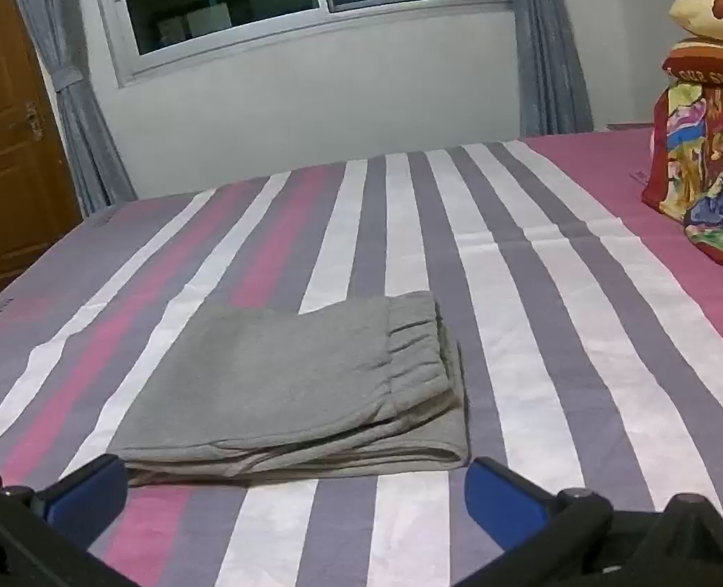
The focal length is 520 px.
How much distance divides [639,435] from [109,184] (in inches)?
90.45

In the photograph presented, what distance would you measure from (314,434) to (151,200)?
1.264 metres

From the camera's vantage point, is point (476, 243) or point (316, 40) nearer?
point (476, 243)

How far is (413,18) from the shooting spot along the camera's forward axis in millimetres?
1921

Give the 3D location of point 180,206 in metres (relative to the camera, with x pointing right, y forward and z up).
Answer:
(-0.475, 1.334, 0.239)

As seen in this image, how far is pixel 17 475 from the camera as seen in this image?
1.495 ft

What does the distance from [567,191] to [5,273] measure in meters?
2.847

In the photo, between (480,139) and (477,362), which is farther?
(480,139)

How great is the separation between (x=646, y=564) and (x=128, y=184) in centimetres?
245.8

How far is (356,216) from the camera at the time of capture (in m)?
0.967

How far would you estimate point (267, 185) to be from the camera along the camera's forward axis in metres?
1.332

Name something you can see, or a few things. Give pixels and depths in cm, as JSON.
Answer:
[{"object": "striped bedsheet", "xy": [557, 367], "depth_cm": 48.0}, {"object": "grey pants", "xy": [294, 395], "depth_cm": 46.2}]

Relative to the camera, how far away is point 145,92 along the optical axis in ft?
6.863

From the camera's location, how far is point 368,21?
1.940 metres

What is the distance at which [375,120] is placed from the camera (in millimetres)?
2099

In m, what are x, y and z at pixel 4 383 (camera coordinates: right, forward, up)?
(-0.523, 0.640, -0.121)

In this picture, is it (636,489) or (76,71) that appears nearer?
(636,489)

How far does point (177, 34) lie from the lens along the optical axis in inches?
80.24
